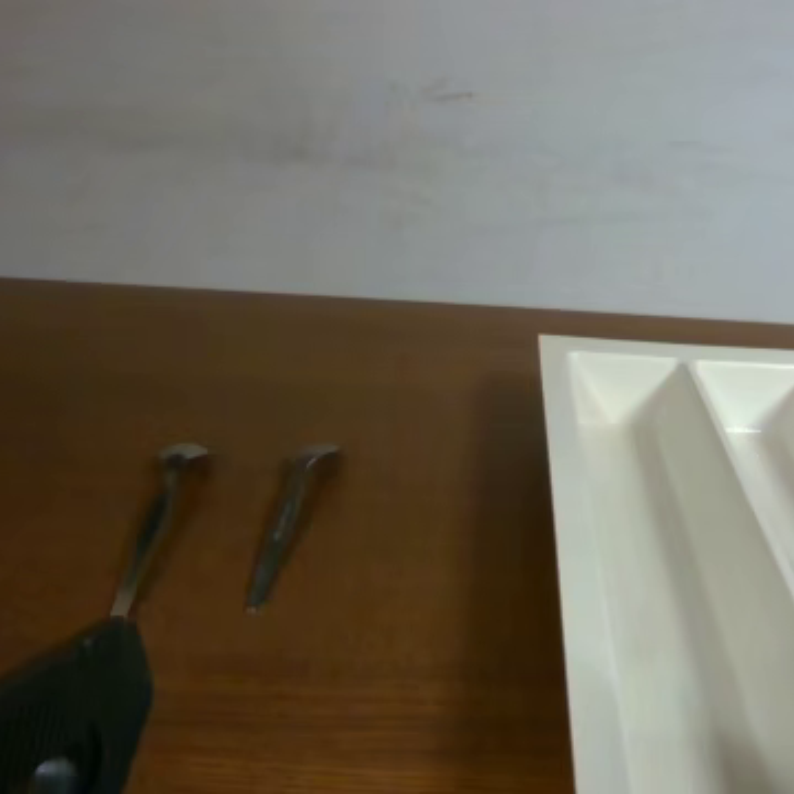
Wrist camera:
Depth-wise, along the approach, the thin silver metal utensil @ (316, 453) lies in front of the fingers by 0.292 m.
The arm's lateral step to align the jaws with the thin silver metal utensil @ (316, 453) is 0.103 m to the left.
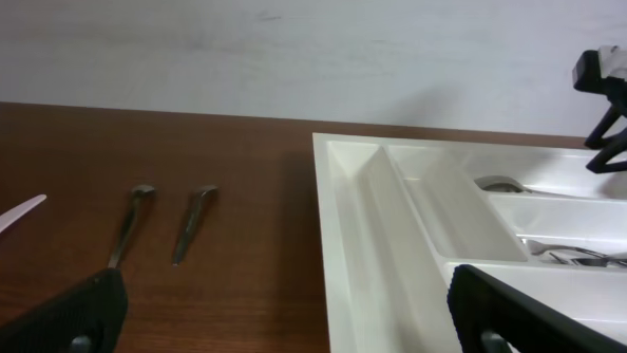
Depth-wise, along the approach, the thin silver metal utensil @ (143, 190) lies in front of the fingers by 0.281 m.
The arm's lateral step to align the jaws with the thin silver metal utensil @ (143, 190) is 0.176 m to the left.
